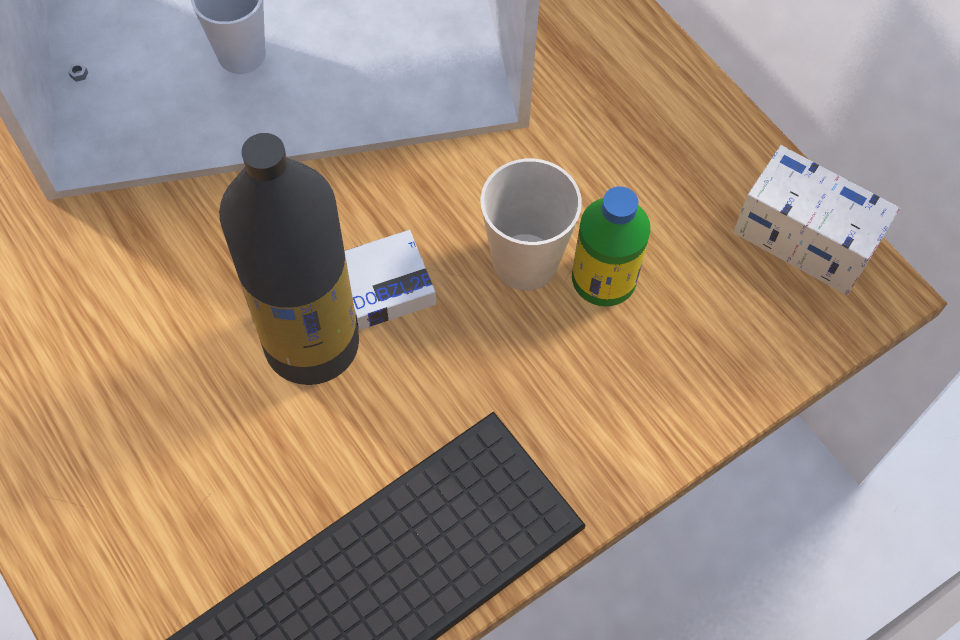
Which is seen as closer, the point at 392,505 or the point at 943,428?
the point at 392,505

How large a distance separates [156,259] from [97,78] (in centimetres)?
21.8

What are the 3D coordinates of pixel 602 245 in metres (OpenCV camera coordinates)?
(0.106, -0.065, 1.082)

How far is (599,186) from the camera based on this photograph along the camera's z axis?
122.8cm

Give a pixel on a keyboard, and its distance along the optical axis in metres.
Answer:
(408, 551), 1.047 metres

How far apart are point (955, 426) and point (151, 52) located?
142.5 cm

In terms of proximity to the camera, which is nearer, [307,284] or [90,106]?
[307,284]

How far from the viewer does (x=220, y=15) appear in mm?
1253

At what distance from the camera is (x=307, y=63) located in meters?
1.27

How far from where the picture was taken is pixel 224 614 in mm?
1021

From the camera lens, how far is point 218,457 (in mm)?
1099

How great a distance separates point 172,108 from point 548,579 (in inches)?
23.49

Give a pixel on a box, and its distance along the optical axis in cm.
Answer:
(388,280), 114.8 cm

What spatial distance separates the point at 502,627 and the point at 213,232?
93.0cm

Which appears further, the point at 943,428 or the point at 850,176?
the point at 943,428

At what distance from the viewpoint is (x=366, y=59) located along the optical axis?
4.195 feet

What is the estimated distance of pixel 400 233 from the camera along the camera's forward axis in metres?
1.17

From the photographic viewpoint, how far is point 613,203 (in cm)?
106.0

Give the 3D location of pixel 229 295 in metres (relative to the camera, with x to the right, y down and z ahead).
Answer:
(-0.235, -0.023, 1.170)
